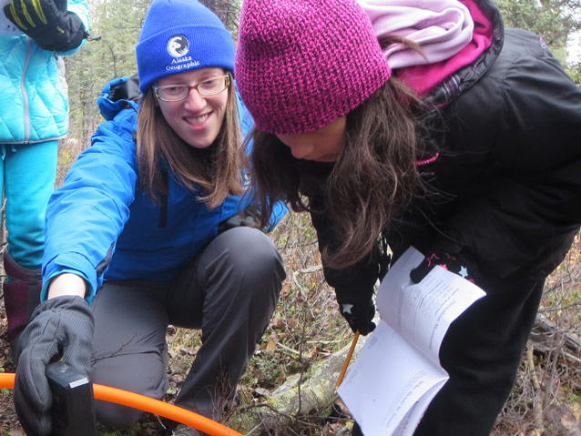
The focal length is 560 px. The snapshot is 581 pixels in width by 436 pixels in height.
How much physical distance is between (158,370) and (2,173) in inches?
56.3

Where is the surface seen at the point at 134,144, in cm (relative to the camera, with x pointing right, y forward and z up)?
(-66, 236, 31)

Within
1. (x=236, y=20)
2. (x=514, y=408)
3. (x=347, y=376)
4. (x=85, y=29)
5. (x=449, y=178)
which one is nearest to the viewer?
(x=449, y=178)

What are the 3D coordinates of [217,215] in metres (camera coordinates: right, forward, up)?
(-0.33, 2.54, 0.01)

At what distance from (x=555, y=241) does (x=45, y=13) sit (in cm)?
253

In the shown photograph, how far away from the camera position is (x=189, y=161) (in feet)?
7.83

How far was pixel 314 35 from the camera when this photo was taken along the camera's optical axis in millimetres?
1354

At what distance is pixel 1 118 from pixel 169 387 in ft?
5.28

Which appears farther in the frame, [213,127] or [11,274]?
[11,274]

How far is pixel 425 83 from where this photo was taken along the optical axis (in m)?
1.53

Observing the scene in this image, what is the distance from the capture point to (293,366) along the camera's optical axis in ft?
9.89

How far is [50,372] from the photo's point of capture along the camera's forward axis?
132 centimetres

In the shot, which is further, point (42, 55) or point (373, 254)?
point (42, 55)

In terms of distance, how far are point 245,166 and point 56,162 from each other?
1.55 metres

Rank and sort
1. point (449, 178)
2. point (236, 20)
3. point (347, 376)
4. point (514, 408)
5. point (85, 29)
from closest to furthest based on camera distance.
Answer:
1. point (449, 178)
2. point (347, 376)
3. point (514, 408)
4. point (85, 29)
5. point (236, 20)

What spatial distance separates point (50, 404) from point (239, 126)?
4.78ft

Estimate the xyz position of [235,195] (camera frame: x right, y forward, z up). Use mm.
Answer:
(-247, 2516, 102)

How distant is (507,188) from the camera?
1712 mm

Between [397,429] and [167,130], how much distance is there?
4.82 feet

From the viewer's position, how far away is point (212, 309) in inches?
92.1

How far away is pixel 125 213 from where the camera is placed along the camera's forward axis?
81.7 inches

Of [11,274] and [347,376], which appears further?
[11,274]

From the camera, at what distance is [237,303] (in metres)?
2.29
